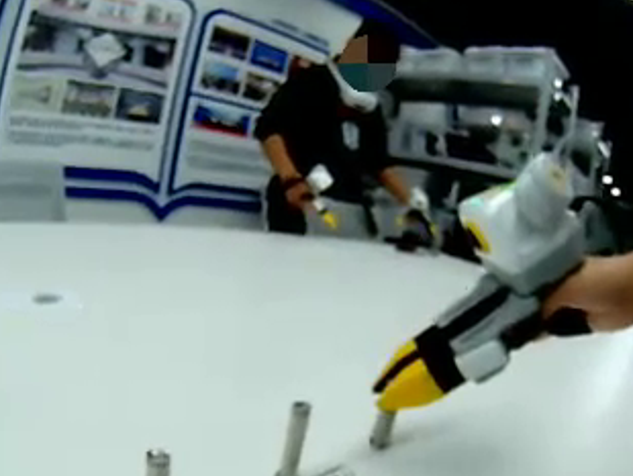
measured depth of the table near (295,309) (feet): 2.0
measured distance the spot at (413,54) to the table near (295,309) (feet): 9.1
distance between the spot at (94,444) and the spot at (386,297) (feet): 2.1
the spot at (84,37) depth estimate (feet): 5.9
